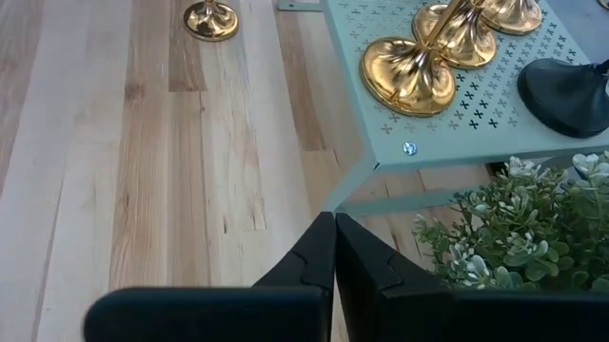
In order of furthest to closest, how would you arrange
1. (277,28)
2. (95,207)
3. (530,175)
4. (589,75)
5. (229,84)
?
(277,28) > (229,84) > (95,207) > (589,75) > (530,175)

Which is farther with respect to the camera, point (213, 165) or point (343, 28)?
point (213, 165)

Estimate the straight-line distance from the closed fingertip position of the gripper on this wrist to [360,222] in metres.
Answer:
0.20

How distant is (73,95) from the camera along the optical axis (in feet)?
1.02

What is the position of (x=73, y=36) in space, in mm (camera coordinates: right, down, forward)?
(-258, -153, 340)

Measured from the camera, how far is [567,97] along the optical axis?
0.682 feet

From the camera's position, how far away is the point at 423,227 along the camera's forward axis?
0.19 meters

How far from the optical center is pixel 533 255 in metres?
0.14

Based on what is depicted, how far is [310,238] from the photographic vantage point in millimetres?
81

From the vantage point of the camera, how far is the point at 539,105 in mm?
211

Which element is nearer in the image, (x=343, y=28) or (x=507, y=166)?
(x=507, y=166)

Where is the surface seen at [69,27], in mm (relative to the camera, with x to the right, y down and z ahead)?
(-266, -166, 345)

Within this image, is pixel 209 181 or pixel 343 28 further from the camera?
pixel 209 181

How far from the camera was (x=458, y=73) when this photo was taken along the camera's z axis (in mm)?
221

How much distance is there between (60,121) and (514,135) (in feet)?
1.27

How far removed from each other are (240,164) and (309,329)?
0.933 ft

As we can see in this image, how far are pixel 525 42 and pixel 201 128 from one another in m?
0.30

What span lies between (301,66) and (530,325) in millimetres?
378

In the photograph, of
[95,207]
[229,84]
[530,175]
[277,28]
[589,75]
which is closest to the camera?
[530,175]

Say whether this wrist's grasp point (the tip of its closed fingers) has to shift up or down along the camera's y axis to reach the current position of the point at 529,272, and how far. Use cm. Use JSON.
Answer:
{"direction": "down", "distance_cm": 2.7}

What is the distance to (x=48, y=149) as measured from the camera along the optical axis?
11.10 inches

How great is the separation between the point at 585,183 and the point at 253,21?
38.2cm

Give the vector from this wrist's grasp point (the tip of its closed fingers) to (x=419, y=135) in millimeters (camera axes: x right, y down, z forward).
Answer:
(60, -42, 80)

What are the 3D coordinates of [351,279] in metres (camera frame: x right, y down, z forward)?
(0.012, 0.027, 0.078)

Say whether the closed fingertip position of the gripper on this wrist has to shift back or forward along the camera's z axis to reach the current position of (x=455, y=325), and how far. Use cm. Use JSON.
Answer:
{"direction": "back", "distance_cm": 7.5}

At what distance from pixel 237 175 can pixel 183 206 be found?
0.06 m

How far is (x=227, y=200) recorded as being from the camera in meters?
0.29
